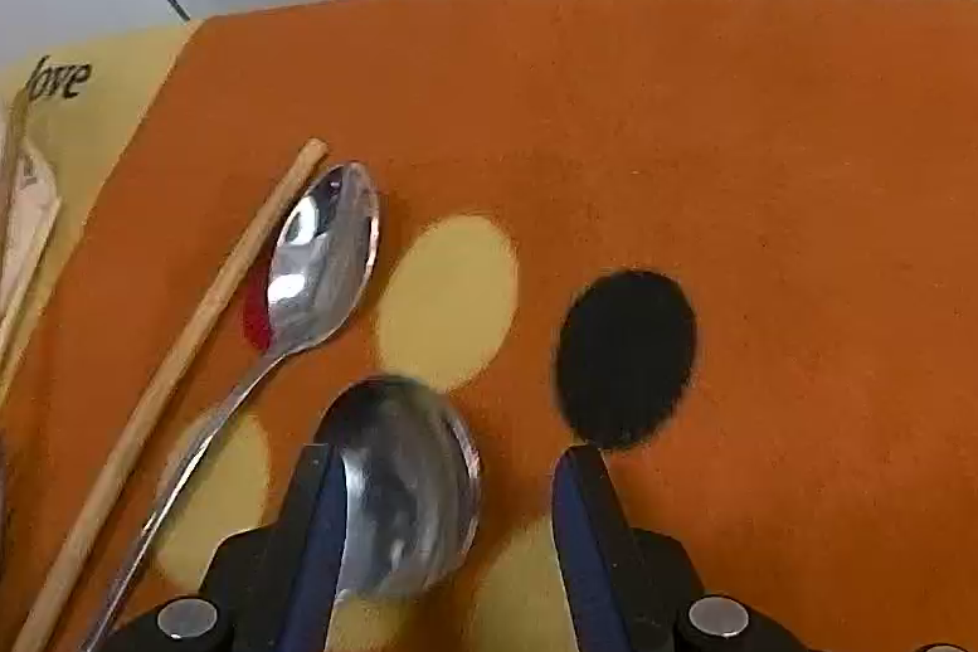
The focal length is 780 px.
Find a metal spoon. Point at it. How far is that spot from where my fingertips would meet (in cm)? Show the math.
Where the fingertips would meet: at (442, 488), depth ≈ 12.9 cm
Metal spoon: at (398, 434), depth ≈ 13.3 cm
Forward = object depth - fingertip depth = 13.3 - 12.9 = 0.4 cm
Right of the fingertips ≈ -0.8 cm
Down from the fingertips ≈ -0.9 cm
Total distance = √(forward² + right² + down²) = √(0.4² + (-0.8)² + (-0.9)²) = 1.3 cm
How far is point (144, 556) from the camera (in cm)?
15.7
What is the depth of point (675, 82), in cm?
17.1
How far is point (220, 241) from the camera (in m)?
0.200
